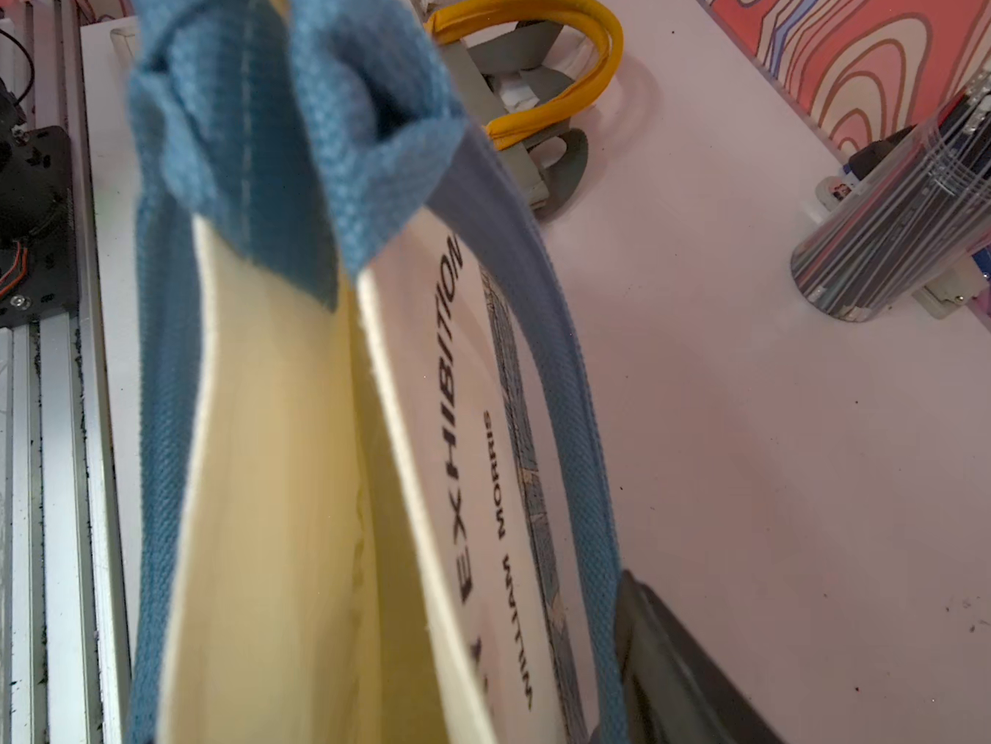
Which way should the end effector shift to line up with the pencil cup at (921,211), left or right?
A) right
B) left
A)
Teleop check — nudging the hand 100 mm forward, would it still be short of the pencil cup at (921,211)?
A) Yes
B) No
A)
